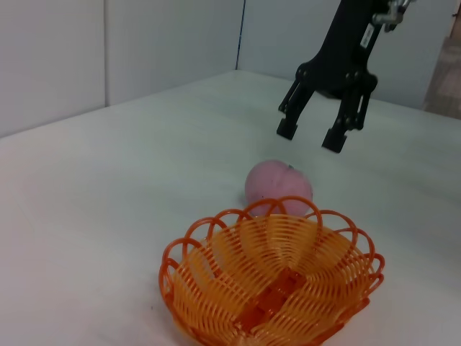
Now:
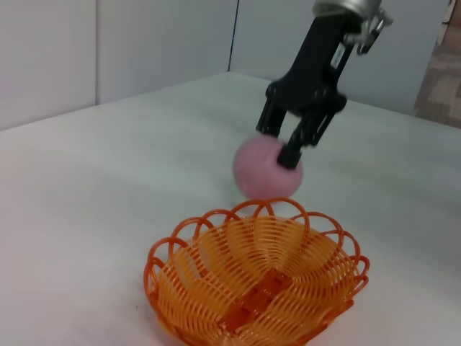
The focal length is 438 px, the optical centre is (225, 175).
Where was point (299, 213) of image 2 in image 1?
[311, 211]
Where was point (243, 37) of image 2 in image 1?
[251, 35]
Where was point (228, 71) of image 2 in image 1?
[236, 69]
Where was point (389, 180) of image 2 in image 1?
[401, 176]
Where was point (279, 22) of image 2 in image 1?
[286, 19]
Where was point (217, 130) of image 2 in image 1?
[226, 129]
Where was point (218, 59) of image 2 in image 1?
[226, 58]
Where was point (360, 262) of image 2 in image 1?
[375, 259]
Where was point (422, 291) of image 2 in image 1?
[438, 288]
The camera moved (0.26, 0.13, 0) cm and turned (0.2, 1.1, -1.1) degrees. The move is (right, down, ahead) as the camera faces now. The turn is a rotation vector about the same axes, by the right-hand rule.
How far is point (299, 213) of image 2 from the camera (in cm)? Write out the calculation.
In image 1: (311, 211)
Lens distortion: small
Without the rotation = (311, 211) rotated by (-0.2, -1.1, 1.1) degrees = (302, 214)
Disparity in x = 302 - 299 = 3 px, too small to triangulate
Depth by eye ≈ 42.4 cm
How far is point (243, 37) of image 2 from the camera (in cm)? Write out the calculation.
In image 1: (251, 35)
Lens distortion: small
Without the rotation = (251, 35) rotated by (-0.2, -1.1, 1.1) degrees = (245, 37)
Disparity in x = 245 - 243 = 2 px, too small to triangulate
Depth by eye ≈ 87.0 cm
